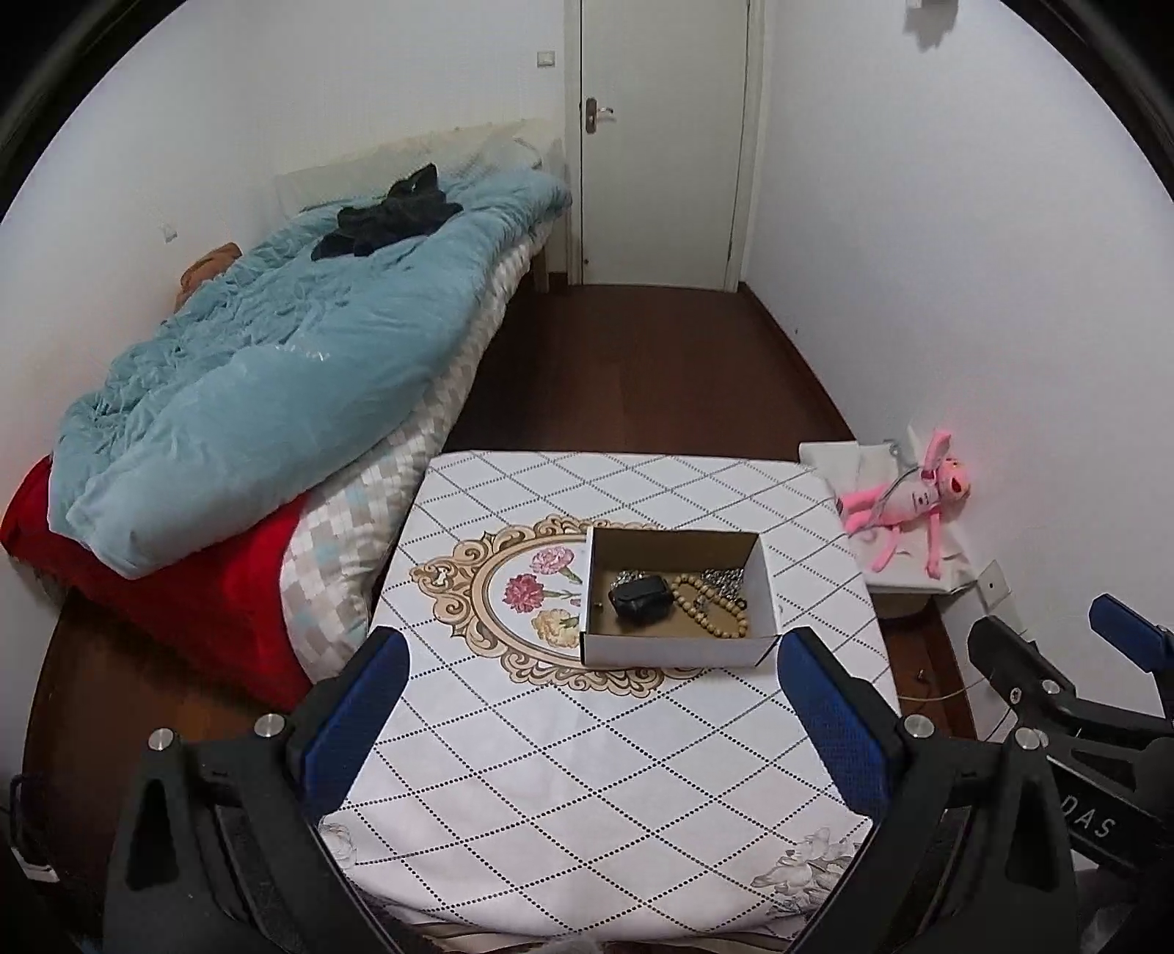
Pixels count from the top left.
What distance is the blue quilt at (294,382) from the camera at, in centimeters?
47.8 cm
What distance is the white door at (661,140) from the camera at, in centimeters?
163.2 cm
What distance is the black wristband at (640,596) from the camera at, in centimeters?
41.1 cm
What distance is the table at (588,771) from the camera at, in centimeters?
34.4 cm
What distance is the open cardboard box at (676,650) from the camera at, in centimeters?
38.1 cm
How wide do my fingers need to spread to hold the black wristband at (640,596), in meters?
0.058 m
